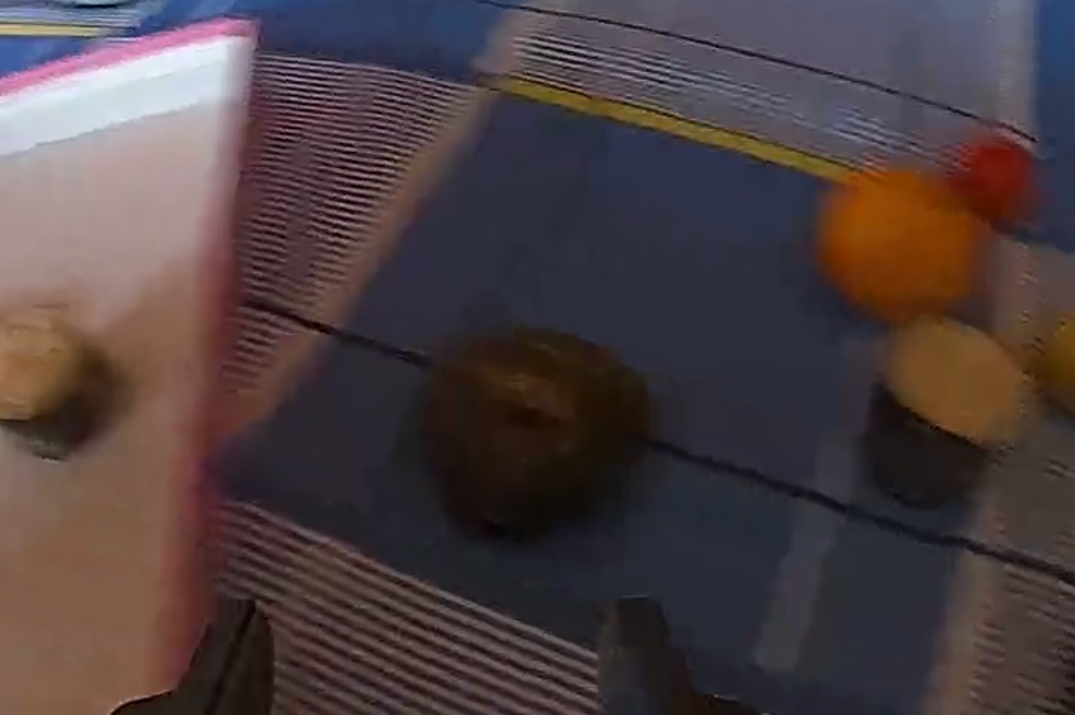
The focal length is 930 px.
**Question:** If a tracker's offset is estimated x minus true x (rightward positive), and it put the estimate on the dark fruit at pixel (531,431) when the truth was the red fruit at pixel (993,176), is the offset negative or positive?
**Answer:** negative

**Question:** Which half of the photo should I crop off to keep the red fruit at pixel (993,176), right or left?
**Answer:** left

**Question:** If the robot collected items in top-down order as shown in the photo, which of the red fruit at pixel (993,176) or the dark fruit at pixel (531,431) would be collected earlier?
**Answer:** the red fruit

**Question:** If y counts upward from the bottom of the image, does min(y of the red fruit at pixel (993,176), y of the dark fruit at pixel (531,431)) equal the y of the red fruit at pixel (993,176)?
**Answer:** no

